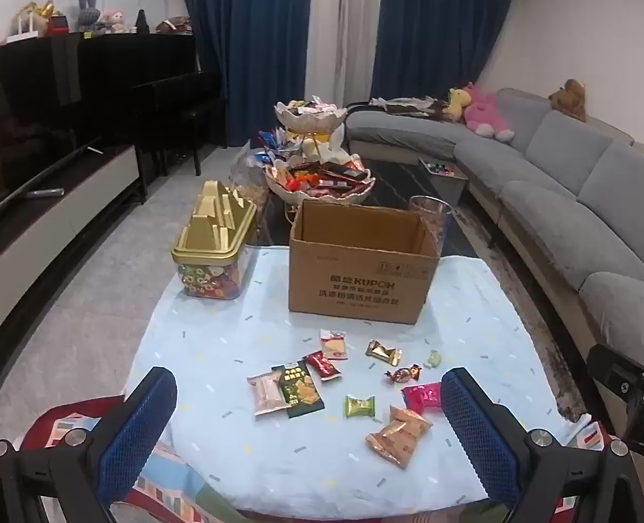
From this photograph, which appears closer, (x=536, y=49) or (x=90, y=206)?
(x=90, y=206)

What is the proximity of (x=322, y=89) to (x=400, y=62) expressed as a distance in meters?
0.753

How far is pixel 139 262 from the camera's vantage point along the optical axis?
1.309 metres

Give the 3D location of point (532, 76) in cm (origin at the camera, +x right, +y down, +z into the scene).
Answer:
(187.8, -166.4, 205.4)

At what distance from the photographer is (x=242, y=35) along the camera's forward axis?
220.8 cm

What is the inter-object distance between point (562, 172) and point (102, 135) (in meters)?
2.870

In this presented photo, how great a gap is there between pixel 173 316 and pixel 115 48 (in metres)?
1.823

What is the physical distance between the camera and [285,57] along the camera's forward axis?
234.1cm

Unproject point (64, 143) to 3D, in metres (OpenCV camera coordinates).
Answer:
(-1.384, -0.673, 1.246)

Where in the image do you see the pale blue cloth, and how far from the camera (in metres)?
(218,425), 0.381 metres

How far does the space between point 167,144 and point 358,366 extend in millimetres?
2127

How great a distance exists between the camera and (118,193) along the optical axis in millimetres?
1474

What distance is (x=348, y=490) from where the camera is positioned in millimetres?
321

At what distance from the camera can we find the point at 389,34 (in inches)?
88.97

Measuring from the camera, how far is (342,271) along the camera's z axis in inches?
19.86

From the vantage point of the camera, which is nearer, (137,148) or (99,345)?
(99,345)

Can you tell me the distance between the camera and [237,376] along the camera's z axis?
45.1 centimetres

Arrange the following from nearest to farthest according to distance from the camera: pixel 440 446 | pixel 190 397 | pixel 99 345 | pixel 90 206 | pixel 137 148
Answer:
pixel 440 446
pixel 190 397
pixel 99 345
pixel 90 206
pixel 137 148
